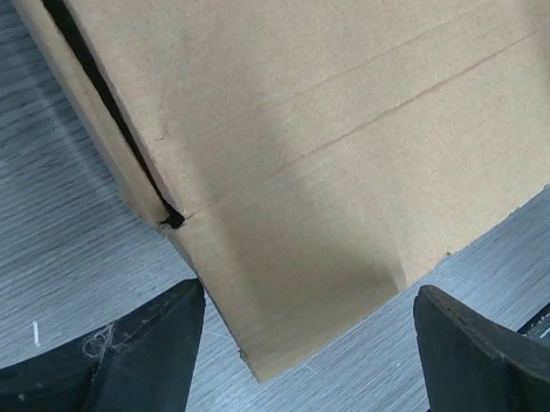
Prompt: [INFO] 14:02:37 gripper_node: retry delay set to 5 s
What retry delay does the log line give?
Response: 5 s

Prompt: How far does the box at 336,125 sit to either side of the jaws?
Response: Right 1 centimeter

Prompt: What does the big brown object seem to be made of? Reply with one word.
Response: Cardboard

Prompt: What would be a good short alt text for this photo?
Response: Gripper reaching for a cardboard box

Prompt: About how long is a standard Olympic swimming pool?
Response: A standard Olympic swimming pool is 50 metres long.

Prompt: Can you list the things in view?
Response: There is a brown cardboard box on a grey, wood-grained surface, with two black gripper fingers at the bottom of the photo.

